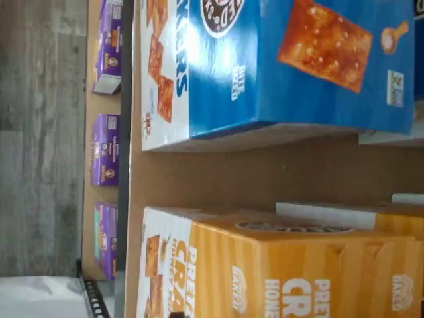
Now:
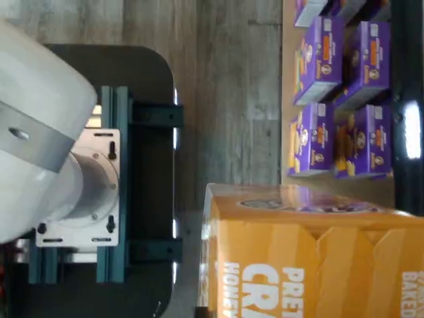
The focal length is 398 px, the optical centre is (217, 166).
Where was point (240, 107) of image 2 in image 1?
[43, 18]
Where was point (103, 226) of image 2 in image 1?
out of view
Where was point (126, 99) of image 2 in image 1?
out of view
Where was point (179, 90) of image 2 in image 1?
out of view
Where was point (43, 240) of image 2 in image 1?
out of view
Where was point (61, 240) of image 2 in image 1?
out of view
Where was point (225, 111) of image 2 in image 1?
[24, 20]
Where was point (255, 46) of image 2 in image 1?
out of view
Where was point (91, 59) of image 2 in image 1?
out of view
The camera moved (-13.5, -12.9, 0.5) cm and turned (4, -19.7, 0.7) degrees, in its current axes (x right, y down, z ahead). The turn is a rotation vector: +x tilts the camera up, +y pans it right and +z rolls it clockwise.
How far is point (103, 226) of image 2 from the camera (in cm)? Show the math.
Match in image 1: out of view, so can't triangulate
Estimated depth ≈ 64.9 cm
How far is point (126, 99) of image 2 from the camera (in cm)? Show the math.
Match in image 1: out of view, so can't triangulate
Estimated depth ≈ 68.6 cm
